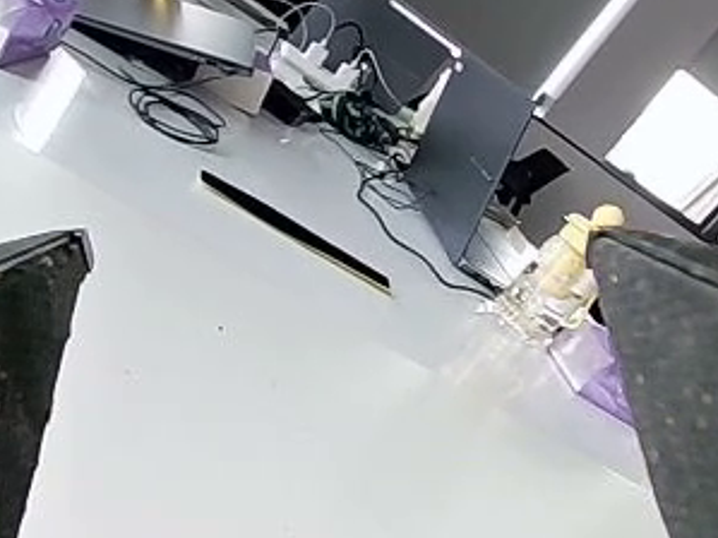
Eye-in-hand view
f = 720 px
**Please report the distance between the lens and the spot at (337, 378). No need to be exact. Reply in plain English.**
Roughly 50 cm.

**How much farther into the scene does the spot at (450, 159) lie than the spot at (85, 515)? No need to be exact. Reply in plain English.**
Roughly 78 cm farther from the camera.

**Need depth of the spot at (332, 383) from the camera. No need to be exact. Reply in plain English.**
The depth is 49 cm.

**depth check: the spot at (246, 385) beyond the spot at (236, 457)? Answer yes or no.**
yes

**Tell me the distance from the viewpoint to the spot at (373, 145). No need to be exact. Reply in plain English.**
About 128 cm.

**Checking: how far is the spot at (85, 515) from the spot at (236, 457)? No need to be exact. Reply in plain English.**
The distance is about 10 cm.

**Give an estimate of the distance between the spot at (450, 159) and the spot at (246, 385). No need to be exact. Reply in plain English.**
I get 71 cm.

